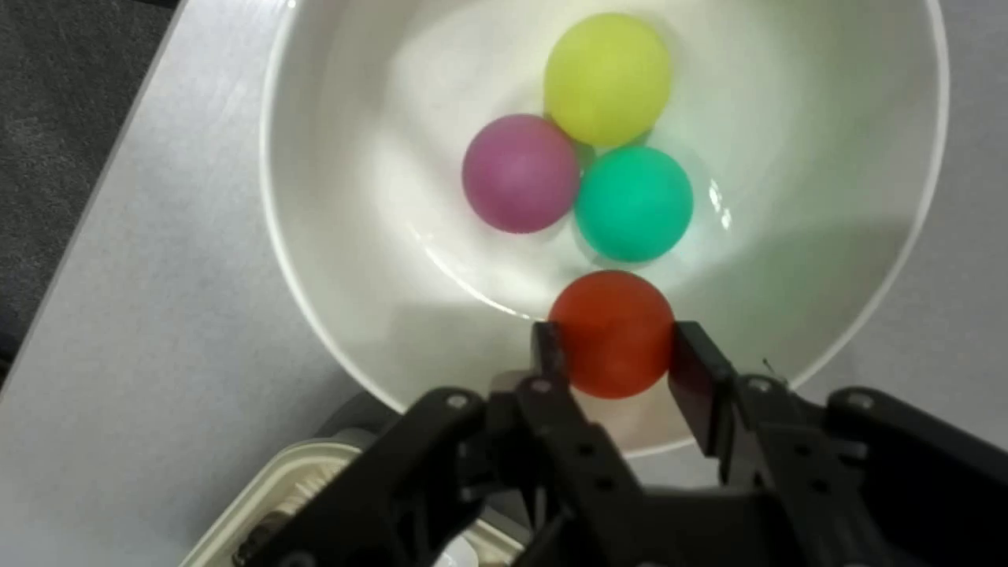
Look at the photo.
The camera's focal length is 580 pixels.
Question: Say the depth of the yellow ball @ (x=610, y=60).
Answer: roughly 166 mm

Question: Can the hand, opened 16 mm, get around the green ball @ (x=635, y=198)? Yes or no?
Answer: no

Question: Could you figure out which of the white bowl @ (x=799, y=127) and the red ball @ (x=610, y=313) is farther away?
Answer: the white bowl

